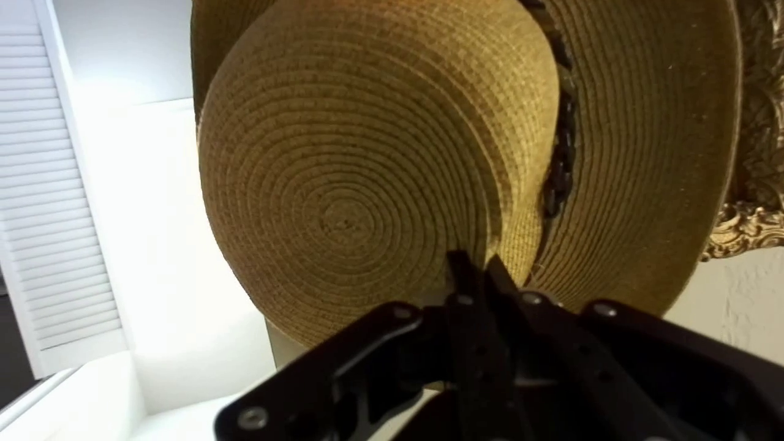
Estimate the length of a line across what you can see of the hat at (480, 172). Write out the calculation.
True size ≈ 21.8 cm
Edge pixels: (200, 172), (729, 172)
Size in the image = 729 - 200 = 529 px
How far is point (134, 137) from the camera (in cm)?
188.9
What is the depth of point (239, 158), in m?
0.167
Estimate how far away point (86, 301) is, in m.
1.552
